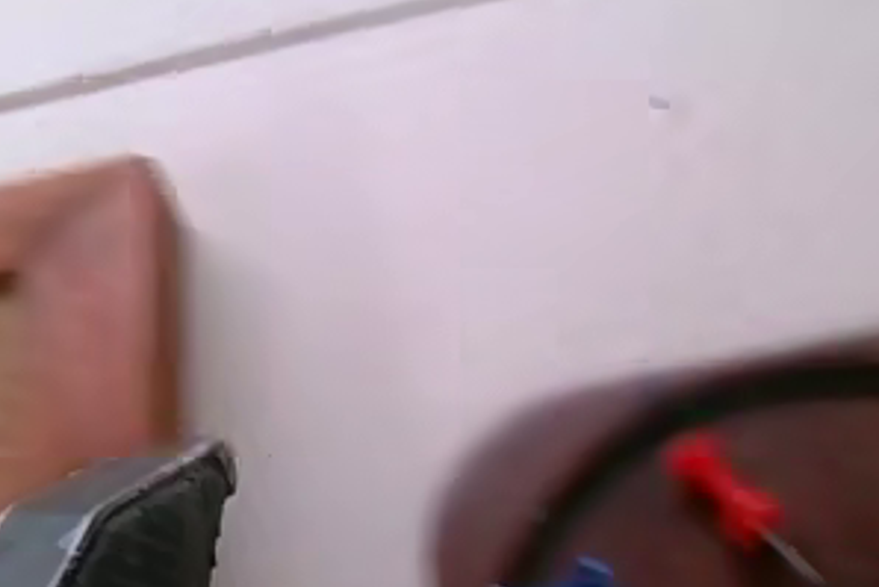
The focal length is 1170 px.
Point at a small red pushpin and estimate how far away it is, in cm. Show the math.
Position in the image: (750, 514)
Endpoints: (673, 441), (817, 585)
Span in pixels = √((817 − 673)² + (585 − 441)²) = 204 px
Actual span ≈ 2.5 cm
Depth = focal length × actual span / span in pixels = 1170 × 2.5 / 204 = 14.3 cm
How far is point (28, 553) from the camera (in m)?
0.073
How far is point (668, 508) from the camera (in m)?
0.145
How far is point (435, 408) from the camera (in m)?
0.158
